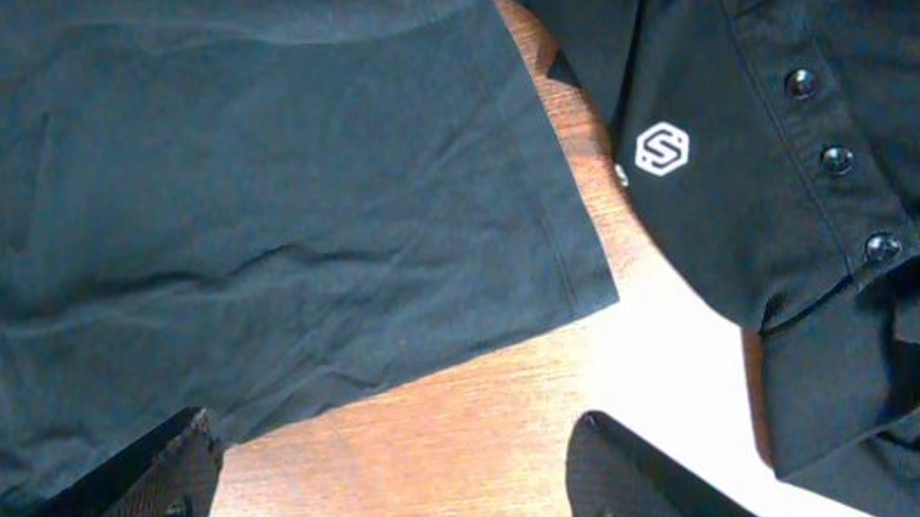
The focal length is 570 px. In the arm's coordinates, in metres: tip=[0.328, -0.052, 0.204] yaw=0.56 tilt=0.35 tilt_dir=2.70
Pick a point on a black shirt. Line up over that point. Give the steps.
Black shirt: at (755, 32)
Spot straight below the gripper: (471, 243)
Error right in the picture ≈ 0.117 m
Error up in the picture ≈ 0.098 m
Picture right, in the arm's axes = (cos(yaw), sin(yaw)) = (cos(0.56), sin(0.56)) = (0.847, 0.531)
Picture up, in the arm's axes = (-sin(yaw), cos(yaw)) = (-0.531, 0.847)
Move = error right × picture right + error up × picture up = 0.117 × (0.847, 0.531) + 0.098 × (-0.531, 0.847) = (0.047, 0.145) m
Target = tip + move = (0.328, -0.052) + (0.047, 0.145) = (0.375, 0.093) m
Distance to move = √(0.047² + 0.145²) = 0.152 m
Already lined up (within 0.02 m)? 0.152 ≥ 0.02, so no
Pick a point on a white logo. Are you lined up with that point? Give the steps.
White logo: at (665, 142)
Spot straight below the gripper: (471, 243)
Error right in the picture ≈ 0.087 m
Error up in the picture ≈ 0.053 m
Picture right, in the arm's axes = (cos(yaw), sin(yaw)) = (cos(0.56), sin(0.56)) = (0.847, 0.531)
Picture up, in the arm's axes = (-sin(yaw), cos(yaw)) = (-0.531, 0.847)
Move = error right × picture right + error up × picture up = 0.087 × (0.847, 0.531) + 0.053 × (-0.531, 0.847) = (0.046, 0.091) m
Target = tip + move = (0.328, -0.052) + (0.046, 0.091) = (0.374, 0.039) m
Distance to move = √(0.046² + 0.091²) = 0.102 m
Lined up (within 0.02 m)? 0.102 ≥ 0.02, so no
